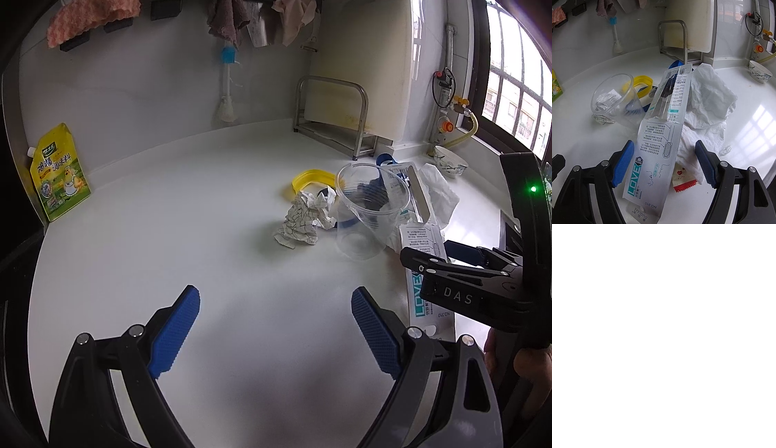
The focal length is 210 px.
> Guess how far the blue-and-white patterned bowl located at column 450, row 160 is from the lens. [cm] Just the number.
39.6
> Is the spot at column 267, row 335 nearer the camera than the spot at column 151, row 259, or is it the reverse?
spot at column 267, row 335
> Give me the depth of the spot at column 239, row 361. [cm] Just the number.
14.3
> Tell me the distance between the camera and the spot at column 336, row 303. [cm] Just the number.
18.5
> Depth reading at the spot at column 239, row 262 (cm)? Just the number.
21.6
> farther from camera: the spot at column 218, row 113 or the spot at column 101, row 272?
spot at column 218, row 113
